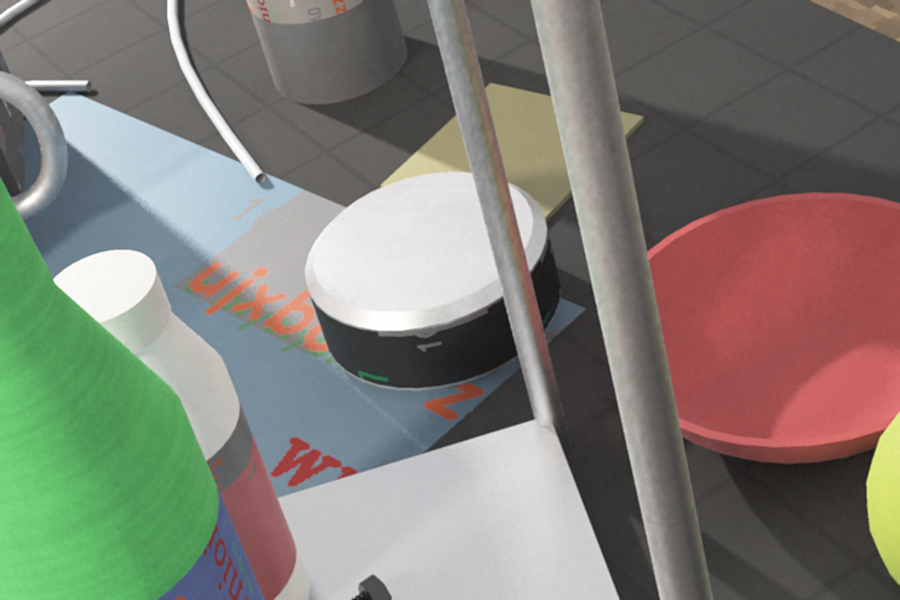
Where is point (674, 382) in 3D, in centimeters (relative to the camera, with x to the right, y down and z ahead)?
(7.1, 2.6, 57.5)

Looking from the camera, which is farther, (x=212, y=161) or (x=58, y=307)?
(x=212, y=161)

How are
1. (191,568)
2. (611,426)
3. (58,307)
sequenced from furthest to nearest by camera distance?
(611,426) → (191,568) → (58,307)

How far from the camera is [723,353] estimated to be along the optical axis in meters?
0.589

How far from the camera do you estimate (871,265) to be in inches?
23.29

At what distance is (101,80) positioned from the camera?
0.829 m

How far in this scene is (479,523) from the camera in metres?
0.539

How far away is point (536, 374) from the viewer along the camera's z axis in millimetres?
553

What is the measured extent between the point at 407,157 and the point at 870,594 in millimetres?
293

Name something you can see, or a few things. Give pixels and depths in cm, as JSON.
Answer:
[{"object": "bowl", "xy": [784, 325], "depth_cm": 59.3}]

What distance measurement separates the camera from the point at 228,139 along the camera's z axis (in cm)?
75.7

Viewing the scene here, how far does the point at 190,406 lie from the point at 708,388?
0.185 metres

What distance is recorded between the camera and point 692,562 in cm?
31.7

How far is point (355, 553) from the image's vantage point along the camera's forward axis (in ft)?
1.775

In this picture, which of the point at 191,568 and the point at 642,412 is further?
the point at 191,568

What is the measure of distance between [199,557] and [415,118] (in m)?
0.384

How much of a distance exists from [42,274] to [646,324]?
5.22 inches

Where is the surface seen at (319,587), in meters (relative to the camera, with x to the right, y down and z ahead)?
(-0.038, 0.085, 0.534)
